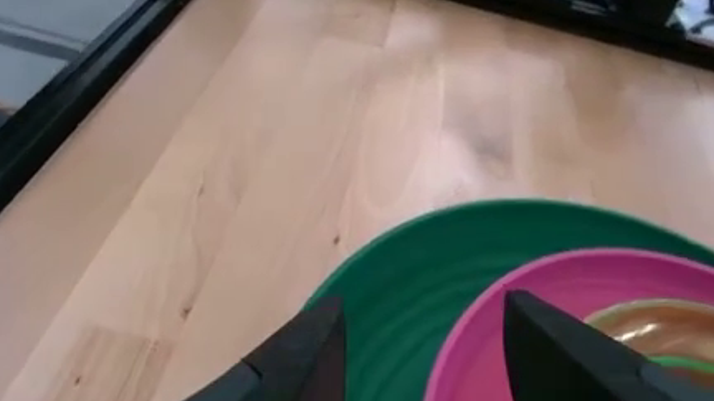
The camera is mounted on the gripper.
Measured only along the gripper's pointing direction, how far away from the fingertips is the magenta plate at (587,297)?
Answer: 8.4 cm.
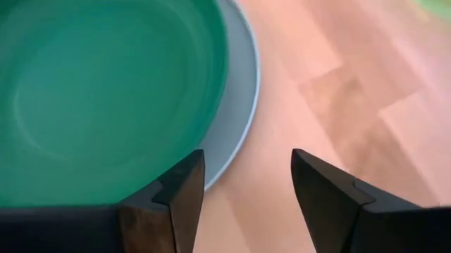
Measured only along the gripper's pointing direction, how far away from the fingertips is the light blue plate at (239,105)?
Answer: 8.3 cm.
